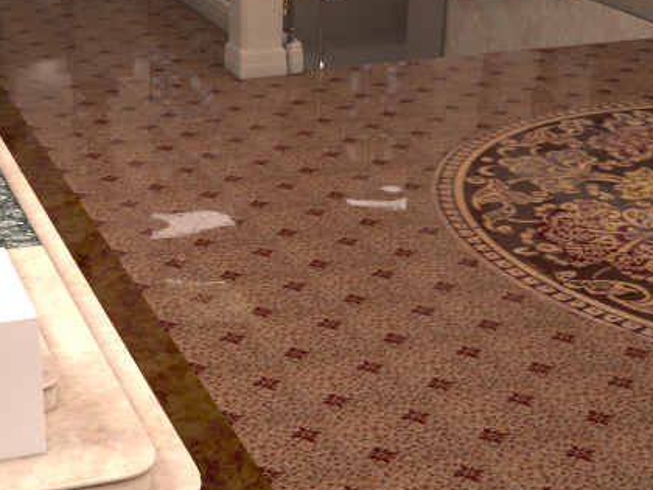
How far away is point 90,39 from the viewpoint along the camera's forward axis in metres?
13.4

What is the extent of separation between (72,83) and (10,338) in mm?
6608

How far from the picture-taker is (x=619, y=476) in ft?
20.6

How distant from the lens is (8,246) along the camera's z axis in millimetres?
8098

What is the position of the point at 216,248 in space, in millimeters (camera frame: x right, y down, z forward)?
(-689, 20, 8574)

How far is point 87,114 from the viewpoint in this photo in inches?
438

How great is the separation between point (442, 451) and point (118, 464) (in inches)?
59.9

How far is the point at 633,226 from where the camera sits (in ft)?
30.0

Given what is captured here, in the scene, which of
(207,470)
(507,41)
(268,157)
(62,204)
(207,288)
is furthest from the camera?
(507,41)

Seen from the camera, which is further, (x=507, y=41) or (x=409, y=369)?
(x=507, y=41)

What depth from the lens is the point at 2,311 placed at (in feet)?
18.8

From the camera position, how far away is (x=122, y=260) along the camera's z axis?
834 cm

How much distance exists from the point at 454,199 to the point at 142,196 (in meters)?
2.14

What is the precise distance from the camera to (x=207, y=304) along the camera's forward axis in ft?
25.6

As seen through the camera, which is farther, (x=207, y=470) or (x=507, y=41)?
(x=507, y=41)

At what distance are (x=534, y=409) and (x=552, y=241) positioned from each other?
225cm

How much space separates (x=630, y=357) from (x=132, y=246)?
10.1 feet

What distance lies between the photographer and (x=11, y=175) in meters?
9.71

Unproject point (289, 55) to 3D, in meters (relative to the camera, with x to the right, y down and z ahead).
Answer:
(-0.34, -1.69, 12.34)

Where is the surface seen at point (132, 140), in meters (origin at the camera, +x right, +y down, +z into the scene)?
(-1.50, -0.80, 10.51)

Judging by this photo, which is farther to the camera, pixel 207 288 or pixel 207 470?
pixel 207 288

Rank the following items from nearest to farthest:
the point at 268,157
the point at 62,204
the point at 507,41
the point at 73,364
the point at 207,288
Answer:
the point at 73,364, the point at 207,288, the point at 62,204, the point at 268,157, the point at 507,41

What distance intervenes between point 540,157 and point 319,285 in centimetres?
294
